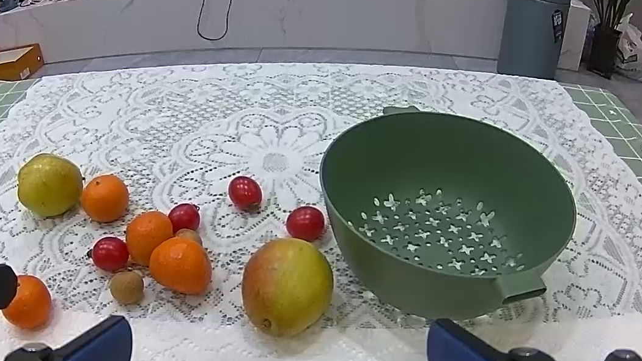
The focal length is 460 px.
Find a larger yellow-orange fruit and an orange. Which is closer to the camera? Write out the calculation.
Larger yellow-orange fruit: at (286, 287), depth ≈ 29.4 cm
Orange: at (181, 265), depth ≈ 33.0 cm
Compare the depths: 29.4 < 33.0
Answer: larger yellow-orange fruit
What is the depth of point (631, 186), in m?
0.431
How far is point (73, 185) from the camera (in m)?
0.422
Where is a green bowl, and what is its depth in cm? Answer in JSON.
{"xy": [449, 216], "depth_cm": 40.8}
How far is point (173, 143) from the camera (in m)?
0.528
